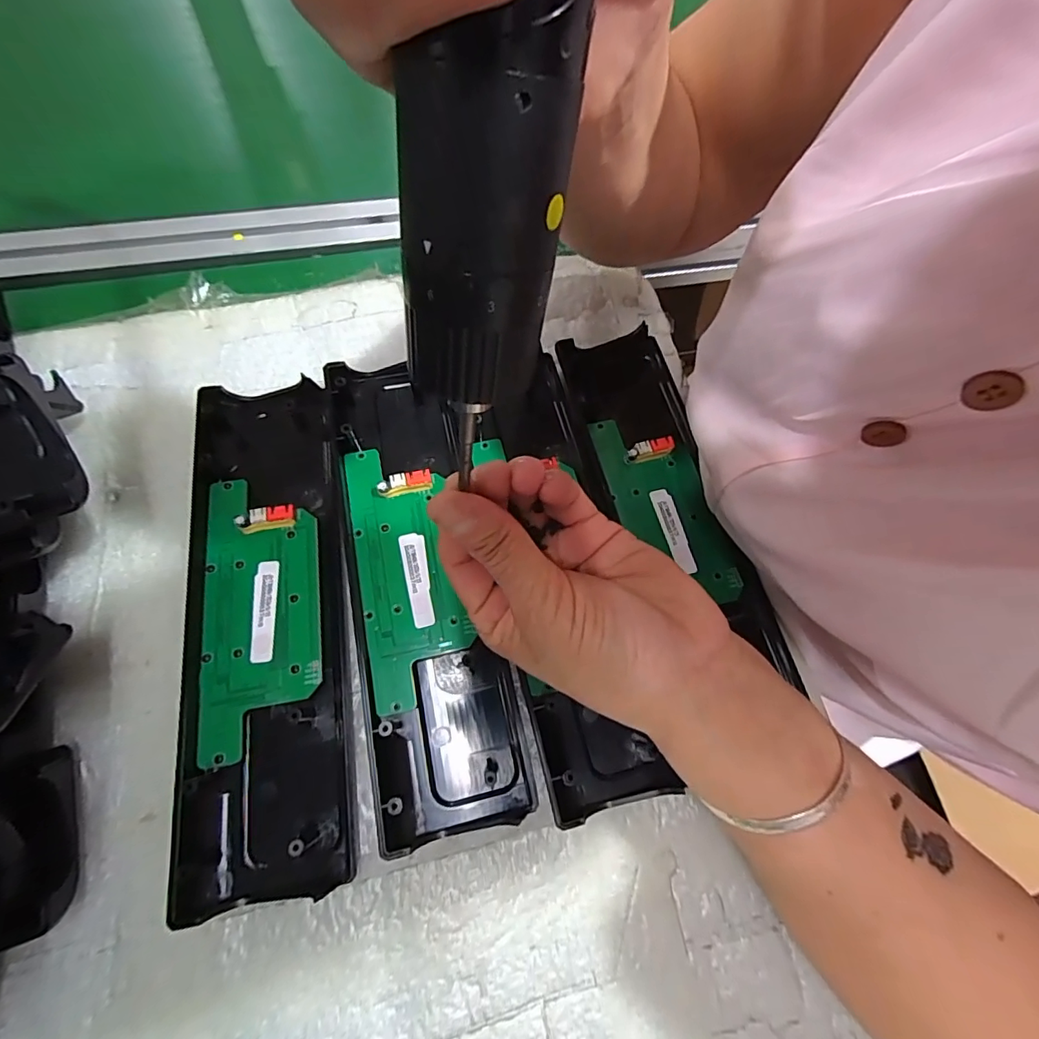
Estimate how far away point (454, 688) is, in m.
0.243
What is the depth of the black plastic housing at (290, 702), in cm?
24.0
